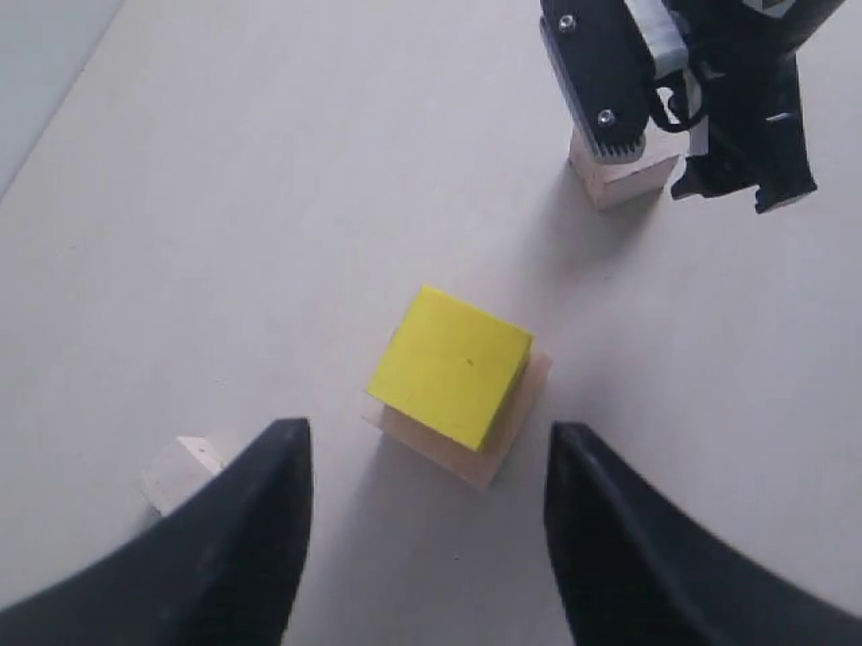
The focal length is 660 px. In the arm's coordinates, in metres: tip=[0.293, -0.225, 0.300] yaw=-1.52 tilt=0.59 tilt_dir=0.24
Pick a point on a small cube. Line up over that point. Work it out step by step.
Small cube: at (181, 471)
Where the gripper would land: (482, 451)
Gap right in the picture ~ -0.191 m
Gap up in the picture ~ -0.014 m
Picture right, in the arm's axes = (cos(yaw), sin(yaw)) = (cos(-1.52), sin(-1.52)) = (0.051, -0.999)
Picture up, in the arm's axes = (-sin(yaw), cos(yaw)) = (0.999, 0.051)
Move = gap right * picture right + gap up * picture up = -0.191 * (0.051, -0.999) + (-0.014) * (0.999, 0.051) = (-0.024, 0.190) m
New position = tip + move = (0.293, -0.225) + (-0.024, 0.190) = (0.269, -0.035) m
Distance to move = sqrt((-0.024)**2 + 0.190**2) = 0.192 m
Lined up already (within 0.02 m)? 0.192 >= 0.02, so no
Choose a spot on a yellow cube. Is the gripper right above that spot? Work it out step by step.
Yellow cube: at (449, 365)
Where the gripper would land: (482, 451)
Gap right in the picture ~ -0.015 m
Gap up in the picture ~ 0.039 m
Picture right, in the arm's axes = (cos(yaw), sin(yaw)) = (cos(-1.52), sin(-1.52)) = (0.051, -0.999)
Picture up, in the arm's axes = (-sin(yaw), cos(yaw)) = (0.999, 0.051)
Move = gap right * picture right + gap up * picture up = -0.015 * (0.051, -0.999) + 0.039 * (0.999, 0.051) = (0.038, 0.017) m
New position = tip + move = (0.293, -0.225) + (0.038, 0.017) = (0.331, -0.208) m
Distance to move = sqrt(0.038**2 + 0.017**2) = 0.042 m
Lined up (within 0.02 m)? 0.042 >= 0.02, so no
